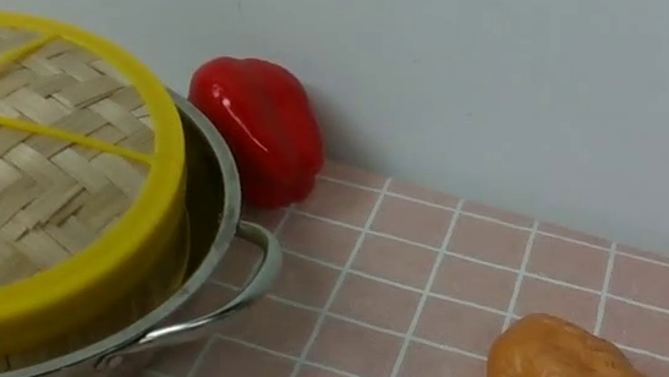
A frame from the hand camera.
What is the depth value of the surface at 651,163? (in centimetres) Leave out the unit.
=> 64.9
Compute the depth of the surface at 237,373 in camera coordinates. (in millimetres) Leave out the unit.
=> 558
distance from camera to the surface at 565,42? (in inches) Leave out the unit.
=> 24.7
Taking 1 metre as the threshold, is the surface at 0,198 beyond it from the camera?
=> No.
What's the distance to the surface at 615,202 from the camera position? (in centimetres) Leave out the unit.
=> 67.1
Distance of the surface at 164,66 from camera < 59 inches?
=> Yes.
